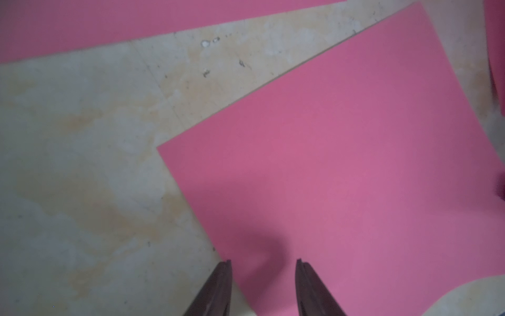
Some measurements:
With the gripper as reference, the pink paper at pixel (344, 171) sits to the right.
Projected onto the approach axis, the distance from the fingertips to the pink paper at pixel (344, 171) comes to 3.5 centimetres.
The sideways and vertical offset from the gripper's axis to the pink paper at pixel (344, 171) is 5.6 centimetres to the right and 3.4 centimetres up.
